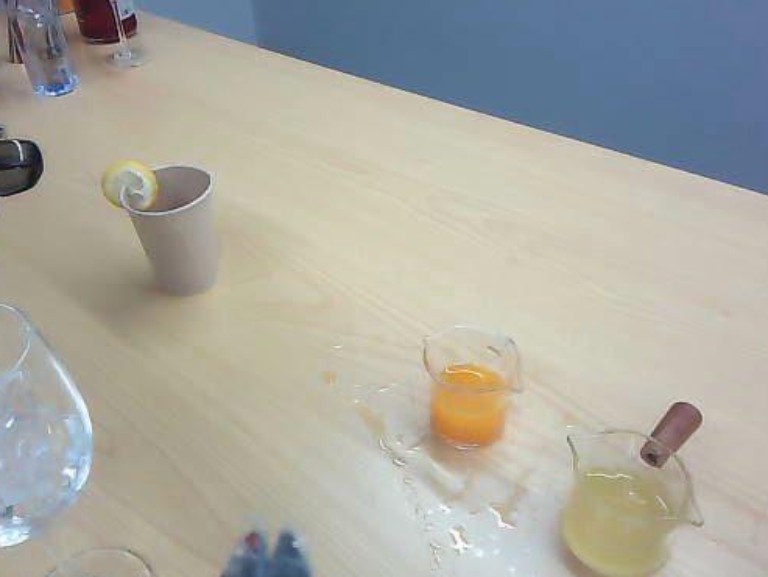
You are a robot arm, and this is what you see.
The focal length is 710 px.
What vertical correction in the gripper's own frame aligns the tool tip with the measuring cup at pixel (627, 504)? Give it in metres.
It's 0.247 m down.
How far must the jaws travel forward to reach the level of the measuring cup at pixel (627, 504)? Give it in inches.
Around 8.6 in forward.
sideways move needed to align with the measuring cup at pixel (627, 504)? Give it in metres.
Around 0.170 m to the right.
